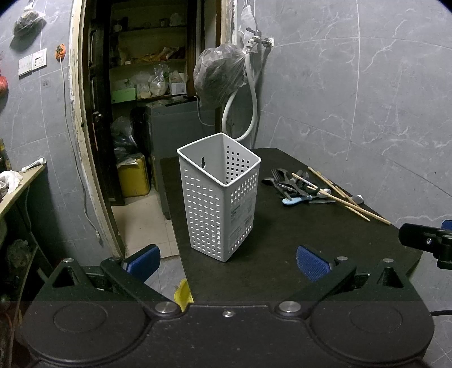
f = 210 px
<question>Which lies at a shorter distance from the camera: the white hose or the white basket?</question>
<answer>white basket</answer>
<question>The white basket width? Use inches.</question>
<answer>4.6</answer>
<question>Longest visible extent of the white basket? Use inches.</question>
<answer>7.9</answer>
